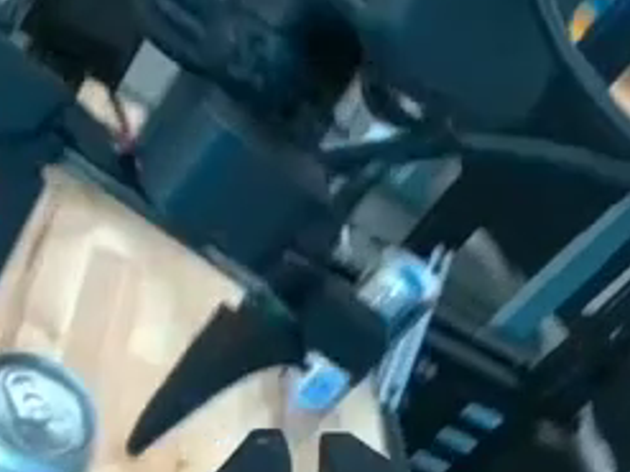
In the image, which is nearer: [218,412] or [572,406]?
[218,412]

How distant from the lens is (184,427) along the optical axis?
538 mm

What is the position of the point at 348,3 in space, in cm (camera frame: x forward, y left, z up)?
(25.9, -0.9, 6.9)

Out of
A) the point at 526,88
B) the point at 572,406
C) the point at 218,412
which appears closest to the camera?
the point at 526,88

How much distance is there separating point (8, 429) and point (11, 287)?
26.1 cm

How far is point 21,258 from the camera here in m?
0.57

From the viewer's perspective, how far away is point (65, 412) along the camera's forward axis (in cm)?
31.8

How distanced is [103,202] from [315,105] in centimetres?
43.2

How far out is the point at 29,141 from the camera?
0.903ft

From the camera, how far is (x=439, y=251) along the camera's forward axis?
30.04 inches

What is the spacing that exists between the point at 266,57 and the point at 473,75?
7.1cm

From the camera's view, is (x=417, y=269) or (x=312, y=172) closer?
(x=312, y=172)

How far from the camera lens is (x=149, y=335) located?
59.0 centimetres

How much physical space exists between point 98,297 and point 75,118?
322 mm

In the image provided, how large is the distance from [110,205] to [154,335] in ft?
0.48

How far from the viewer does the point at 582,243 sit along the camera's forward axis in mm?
2563

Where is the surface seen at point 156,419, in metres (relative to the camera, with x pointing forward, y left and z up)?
(0.315, 0.062, -0.072)

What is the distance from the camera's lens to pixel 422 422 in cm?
86.6

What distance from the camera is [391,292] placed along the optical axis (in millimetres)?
590

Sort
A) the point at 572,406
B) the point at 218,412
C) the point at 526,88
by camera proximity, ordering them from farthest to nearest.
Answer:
the point at 572,406, the point at 218,412, the point at 526,88

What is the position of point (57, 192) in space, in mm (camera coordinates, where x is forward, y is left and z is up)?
(656, 208, 35)

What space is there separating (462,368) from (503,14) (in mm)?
621
